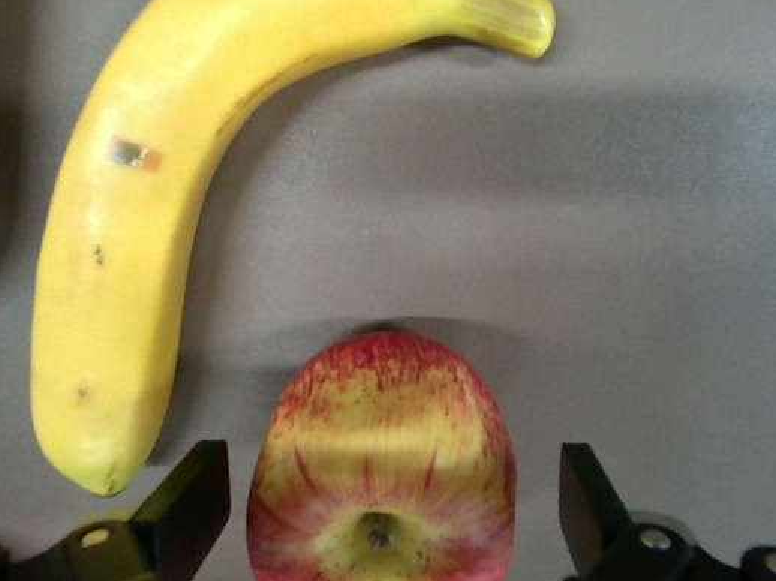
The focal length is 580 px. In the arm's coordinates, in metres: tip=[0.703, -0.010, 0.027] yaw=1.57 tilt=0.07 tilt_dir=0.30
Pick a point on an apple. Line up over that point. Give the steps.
Apple: at (381, 476)
Spot straight below the gripper: (393, 475)
Offset right in the image ~ -0.001 m
Offset up in the image ~ 0.020 m
Image right, in the arm's axes = (cos(yaw), sin(yaw)) = (cos(1.57), sin(1.57)) = (0.001, 1.000)
Image up, in the arm's axes = (-sin(yaw), cos(yaw)) = (-1.000, 0.001)
Move = offset right * image right + offset up * image up = -0.001 * (0.001, 1.000) + 0.020 * (-1.000, 0.001) = (-0.020, -0.001) m
Target = tip + move = (0.703, -0.010) + (-0.020, -0.001) = (0.683, -0.011) m
Length of the move = sqrt((-0.020)**2 + (-0.001)**2) = 0.02002 m
Lined up already (within 0.02 m)? 0.02002 >= 0.02, so no
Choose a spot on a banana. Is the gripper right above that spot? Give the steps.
Banana: at (201, 145)
Spot straight below the gripper: (393, 475)
Offset right in the image ~ -0.046 m
Offset up in the image ~ 0.093 m
Image right, in the arm's axes = (cos(yaw), sin(yaw)) = (cos(1.57), sin(1.57)) = (0.001, 1.000)
Image up, in the arm's axes = (-sin(yaw), cos(yaw)) = (-1.000, 0.001)
Move = offset right * image right + offset up * image up = -0.046 * (0.001, 1.000) + 0.093 * (-1.000, 0.001) = (-0.093, -0.046) m
Target = tip + move = (0.703, -0.010) + (-0.093, -0.046) = (0.610, -0.056) m
Length of the move = sqrt((-0.093)**2 + (-0.046)**2) = 0.104 m
Lined up (within 0.02 m)? 0.104 >= 0.02, so no
